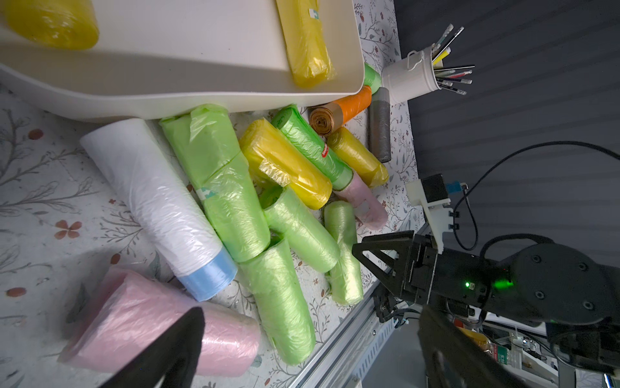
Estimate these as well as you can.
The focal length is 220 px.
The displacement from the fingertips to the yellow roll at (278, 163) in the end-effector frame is 3.4 cm to the left, 0.6 cm up and 16.9 cm forward.
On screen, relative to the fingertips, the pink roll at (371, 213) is higher.
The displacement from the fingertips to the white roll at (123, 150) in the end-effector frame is 12.8 cm to the left, 4.6 cm up and 8.4 cm forward.
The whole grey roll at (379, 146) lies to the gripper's right.
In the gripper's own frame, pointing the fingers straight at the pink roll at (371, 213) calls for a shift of 11.0 cm to the right and 11.5 cm down.
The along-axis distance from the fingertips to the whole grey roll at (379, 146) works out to 37.8 cm.
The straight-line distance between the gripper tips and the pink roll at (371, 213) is 31.0 cm.
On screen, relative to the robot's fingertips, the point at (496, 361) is lower.
